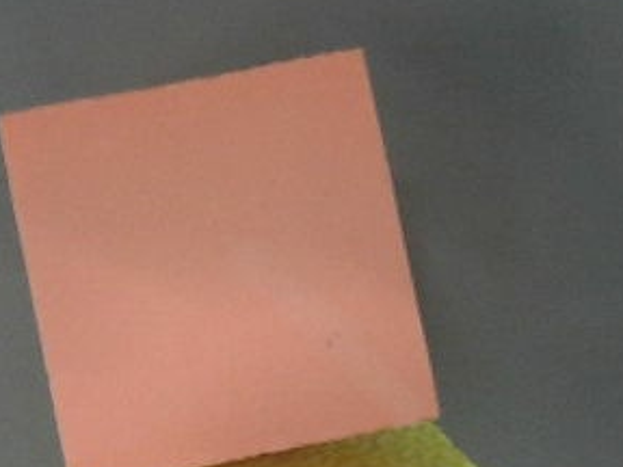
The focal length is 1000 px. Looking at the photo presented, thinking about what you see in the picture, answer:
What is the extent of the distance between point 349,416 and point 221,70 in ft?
0.30

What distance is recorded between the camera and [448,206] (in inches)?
8.96

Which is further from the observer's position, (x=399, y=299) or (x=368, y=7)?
(x=368, y=7)

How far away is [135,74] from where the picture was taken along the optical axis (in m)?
0.22

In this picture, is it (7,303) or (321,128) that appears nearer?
(321,128)

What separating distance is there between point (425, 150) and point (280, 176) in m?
0.07

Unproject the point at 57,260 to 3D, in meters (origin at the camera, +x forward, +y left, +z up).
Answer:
(0.160, 0.041, -0.004)

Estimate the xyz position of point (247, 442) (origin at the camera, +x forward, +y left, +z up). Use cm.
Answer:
(16.3, 1.0, -3.3)

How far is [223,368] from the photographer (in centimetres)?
16.2

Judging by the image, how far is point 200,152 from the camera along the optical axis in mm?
162

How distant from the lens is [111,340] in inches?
6.33

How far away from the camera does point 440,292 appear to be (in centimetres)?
22.8

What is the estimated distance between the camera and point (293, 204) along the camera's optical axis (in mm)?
163

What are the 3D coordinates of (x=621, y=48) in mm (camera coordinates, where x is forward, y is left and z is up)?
(230, -71, 42)

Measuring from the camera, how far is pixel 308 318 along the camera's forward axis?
0.16 meters

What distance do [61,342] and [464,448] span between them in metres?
0.10

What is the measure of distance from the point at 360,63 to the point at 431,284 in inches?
3.02

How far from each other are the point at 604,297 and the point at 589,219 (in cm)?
1.8

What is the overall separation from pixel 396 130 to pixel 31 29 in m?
0.08

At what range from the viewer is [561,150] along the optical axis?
0.753 feet
